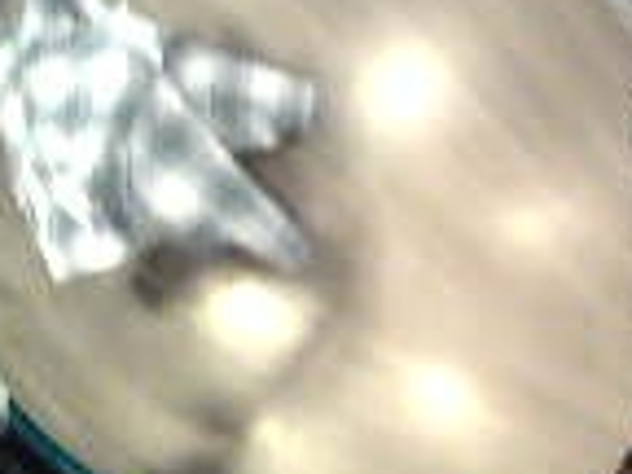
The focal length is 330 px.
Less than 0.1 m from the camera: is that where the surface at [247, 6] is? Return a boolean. False
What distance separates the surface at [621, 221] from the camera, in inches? 15.6 in
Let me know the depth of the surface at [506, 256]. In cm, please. 36.9 cm
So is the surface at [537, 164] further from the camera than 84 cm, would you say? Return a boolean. False
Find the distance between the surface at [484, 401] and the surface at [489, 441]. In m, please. 0.067 m
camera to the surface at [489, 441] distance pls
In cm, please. 37.8 cm
